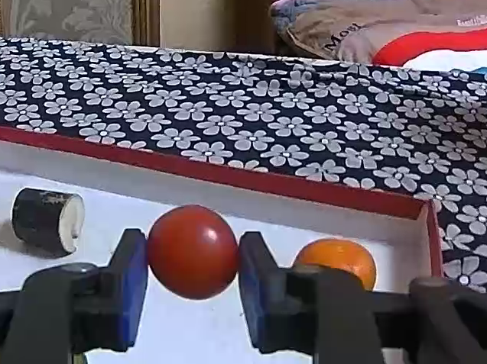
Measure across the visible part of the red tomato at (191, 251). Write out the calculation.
Physical size ≈ 2.3 cm
Edges: (191, 205), (191, 298)
Apparent size = 298 - 205 = 93 px
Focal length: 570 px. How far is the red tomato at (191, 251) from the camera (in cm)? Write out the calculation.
Depth = focal length * physical size / apparent size = 570 * 2.3 / 93 = 14.1 cm
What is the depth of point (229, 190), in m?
0.36
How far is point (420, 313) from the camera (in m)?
0.08
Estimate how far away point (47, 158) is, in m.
0.40
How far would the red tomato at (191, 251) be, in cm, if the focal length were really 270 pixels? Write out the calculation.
Depth = focal length * physical size / apparent size = 270 * 2.3 / 93 = 6.7 cm
